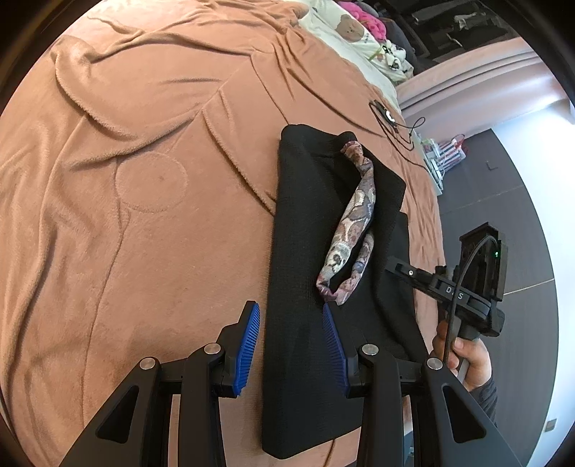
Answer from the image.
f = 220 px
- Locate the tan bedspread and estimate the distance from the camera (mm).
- (144, 180), 127 mm
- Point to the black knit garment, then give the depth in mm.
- (316, 287), 178 mm
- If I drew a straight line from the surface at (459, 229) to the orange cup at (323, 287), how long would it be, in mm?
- This image doesn't seem to have an orange cup in it.
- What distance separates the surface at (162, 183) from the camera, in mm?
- 136 mm
